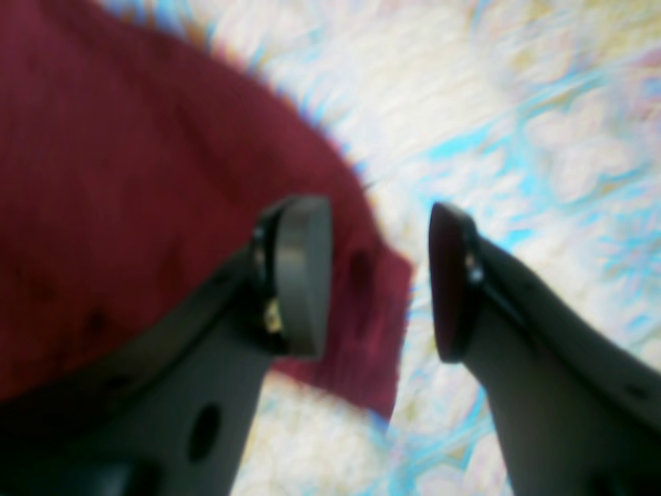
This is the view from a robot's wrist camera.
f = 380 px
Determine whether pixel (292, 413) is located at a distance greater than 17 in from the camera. no
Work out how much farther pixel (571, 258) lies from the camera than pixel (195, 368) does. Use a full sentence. Depth-wise, pixel (571, 258) exceeds pixel (195, 368) by 6.7 in.
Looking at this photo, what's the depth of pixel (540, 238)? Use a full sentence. The z-distance from the camera to pixel (540, 238) is 9.4 in.
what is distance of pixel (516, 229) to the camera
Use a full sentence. The camera's distance to pixel (516, 229) comes out to 9.4 in.
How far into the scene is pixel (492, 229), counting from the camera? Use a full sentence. Pixel (492, 229) appears at a camera distance of 9.3 in.
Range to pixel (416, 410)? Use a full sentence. From the viewpoint of this photo, pixel (416, 410) is 8.9 in away.
